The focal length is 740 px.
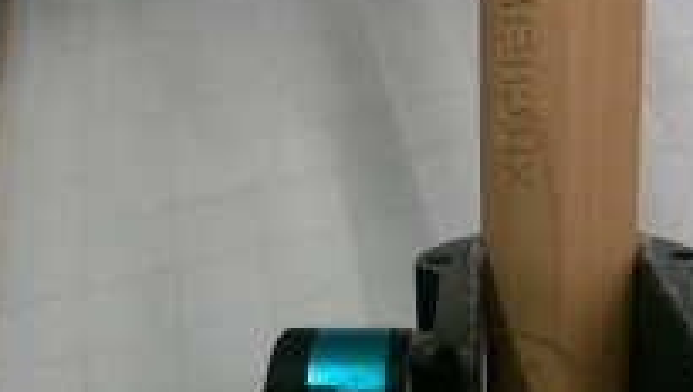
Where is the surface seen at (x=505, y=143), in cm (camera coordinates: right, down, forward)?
(1.9, -0.6, 8.5)

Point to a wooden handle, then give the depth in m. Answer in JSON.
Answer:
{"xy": [559, 157], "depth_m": 0.082}

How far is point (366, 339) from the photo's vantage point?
0.249ft

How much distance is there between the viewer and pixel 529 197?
0.083m

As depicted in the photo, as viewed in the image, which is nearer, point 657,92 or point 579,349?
point 579,349

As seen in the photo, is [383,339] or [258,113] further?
[258,113]

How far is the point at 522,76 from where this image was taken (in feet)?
0.279

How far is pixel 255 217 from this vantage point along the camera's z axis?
0.686 ft

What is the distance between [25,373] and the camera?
0.631 ft

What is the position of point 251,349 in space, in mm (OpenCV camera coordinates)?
(-22, 38, 184)

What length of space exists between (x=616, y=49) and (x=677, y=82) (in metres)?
0.150

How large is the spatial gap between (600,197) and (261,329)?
0.397 feet

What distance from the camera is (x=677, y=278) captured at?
0.078 metres

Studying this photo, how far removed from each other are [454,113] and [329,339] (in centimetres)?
15.4

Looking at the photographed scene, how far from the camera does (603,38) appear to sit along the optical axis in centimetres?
8.2

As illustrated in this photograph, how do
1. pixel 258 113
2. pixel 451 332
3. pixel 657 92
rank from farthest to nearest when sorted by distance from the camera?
pixel 258 113, pixel 657 92, pixel 451 332

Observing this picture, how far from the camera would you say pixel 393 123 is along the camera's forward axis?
22.3cm

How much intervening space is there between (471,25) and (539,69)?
16.6 cm
